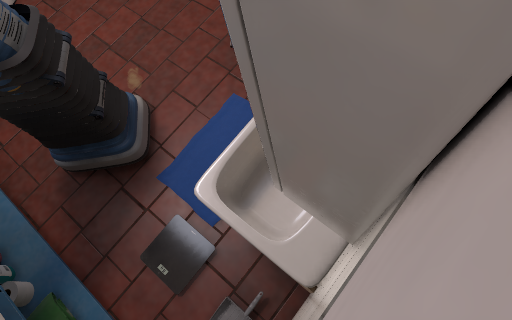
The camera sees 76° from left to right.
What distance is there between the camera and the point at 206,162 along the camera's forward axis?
1907 mm

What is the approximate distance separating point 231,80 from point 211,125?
34.0 centimetres

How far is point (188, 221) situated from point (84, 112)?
753 millimetres

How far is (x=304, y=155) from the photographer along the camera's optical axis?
1.030 feet

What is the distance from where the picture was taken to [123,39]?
2.376 meters

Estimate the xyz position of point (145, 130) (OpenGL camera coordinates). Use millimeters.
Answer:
(-654, 174, -1945)

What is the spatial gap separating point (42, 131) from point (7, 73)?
1.451ft

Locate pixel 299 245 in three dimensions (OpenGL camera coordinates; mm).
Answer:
(113, -221, -852)

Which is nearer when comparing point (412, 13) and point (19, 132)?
point (412, 13)

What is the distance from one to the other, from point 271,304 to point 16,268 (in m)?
1.281

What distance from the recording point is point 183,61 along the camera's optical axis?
7.286 ft

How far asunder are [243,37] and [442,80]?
0.127 metres

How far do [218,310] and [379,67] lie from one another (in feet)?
5.454

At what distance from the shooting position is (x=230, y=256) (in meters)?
1.692

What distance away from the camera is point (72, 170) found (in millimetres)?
1952

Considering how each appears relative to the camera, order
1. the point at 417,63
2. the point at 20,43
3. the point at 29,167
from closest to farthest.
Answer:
1. the point at 417,63
2. the point at 20,43
3. the point at 29,167

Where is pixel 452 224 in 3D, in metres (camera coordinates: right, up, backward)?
(0.042, -0.014, -0.070)

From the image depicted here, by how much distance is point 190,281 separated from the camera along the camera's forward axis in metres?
1.673

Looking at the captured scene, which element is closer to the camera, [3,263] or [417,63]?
[417,63]

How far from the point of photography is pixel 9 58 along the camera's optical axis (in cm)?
118.9

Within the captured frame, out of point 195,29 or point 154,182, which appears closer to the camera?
point 154,182

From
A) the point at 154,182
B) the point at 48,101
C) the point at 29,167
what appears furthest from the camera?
the point at 29,167

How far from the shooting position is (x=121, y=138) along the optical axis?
1784 millimetres
